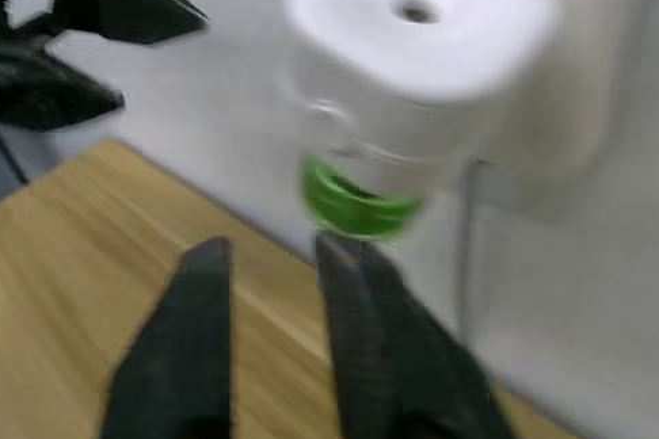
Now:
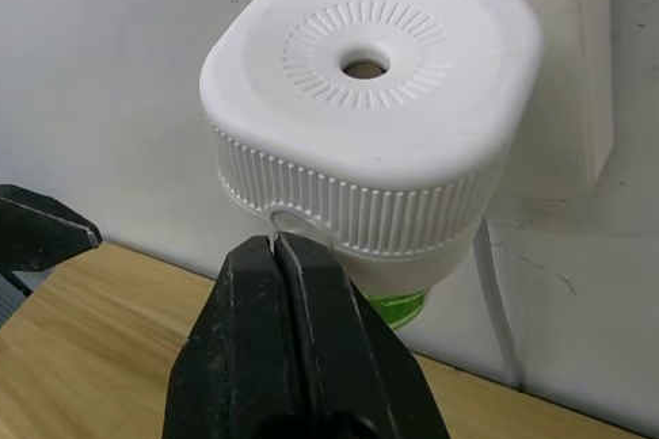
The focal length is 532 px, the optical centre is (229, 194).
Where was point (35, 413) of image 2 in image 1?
[25, 277]
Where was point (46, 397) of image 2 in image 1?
[38, 266]
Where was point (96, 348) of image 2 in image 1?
[94, 237]
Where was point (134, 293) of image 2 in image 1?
[141, 199]
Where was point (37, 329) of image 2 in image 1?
[42, 207]
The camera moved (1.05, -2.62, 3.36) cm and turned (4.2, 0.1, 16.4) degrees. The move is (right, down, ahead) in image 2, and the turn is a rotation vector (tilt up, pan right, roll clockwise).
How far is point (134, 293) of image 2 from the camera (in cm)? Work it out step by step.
Match in image 1: (141, 199)
Lens distortion: small
With the camera's turn undone = (141, 199) rotated by (-4.2, -0.1, -16.4) degrees = (150, 263)
Disparity in y = 263 - 293 = -30 px
Pixels from centre = 263 - 194 = 69 px
Depth = (focal length · move down - pixels from centre · move ahead) / disparity = (532 · (-2.62) - 69 · 3.36) / (-30) = (-1393.84 - 231.84) / (-30) = -1625.68 / (-30) = 54.2 cm
